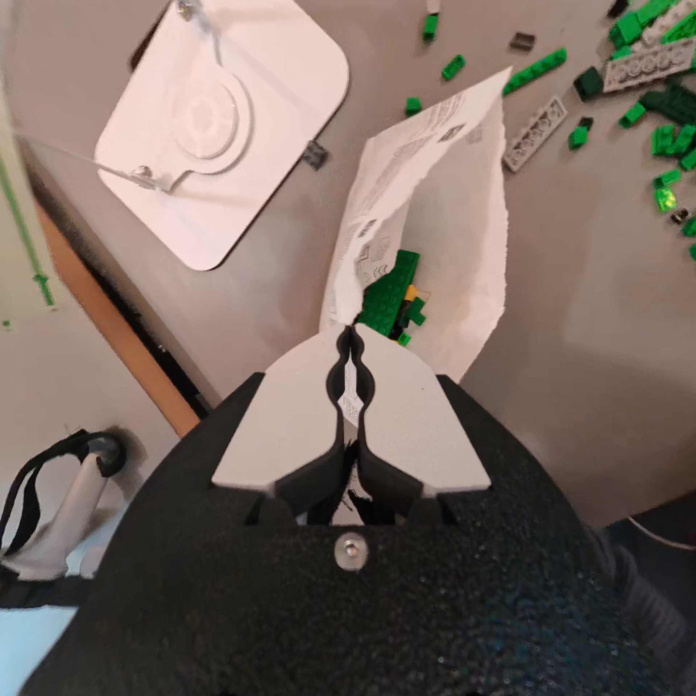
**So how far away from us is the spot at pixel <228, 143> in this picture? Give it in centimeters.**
Roughly 25.6 centimeters.

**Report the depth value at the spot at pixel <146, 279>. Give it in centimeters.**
30.7 centimeters.

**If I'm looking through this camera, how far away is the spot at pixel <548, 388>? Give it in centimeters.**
Close to 25.0 centimeters.

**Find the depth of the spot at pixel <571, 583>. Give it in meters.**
It's about 0.049 meters away.

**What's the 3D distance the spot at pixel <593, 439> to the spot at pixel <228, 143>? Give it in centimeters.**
I get 40.7 centimeters.

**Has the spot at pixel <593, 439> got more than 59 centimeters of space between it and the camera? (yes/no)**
no

